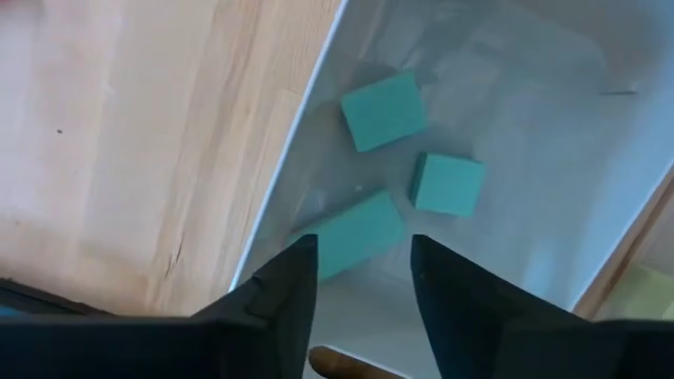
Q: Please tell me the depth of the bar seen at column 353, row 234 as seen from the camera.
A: 18.1 centimeters
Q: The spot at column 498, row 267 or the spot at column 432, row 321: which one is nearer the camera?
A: the spot at column 432, row 321
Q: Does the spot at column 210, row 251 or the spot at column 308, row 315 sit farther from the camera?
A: the spot at column 210, row 251
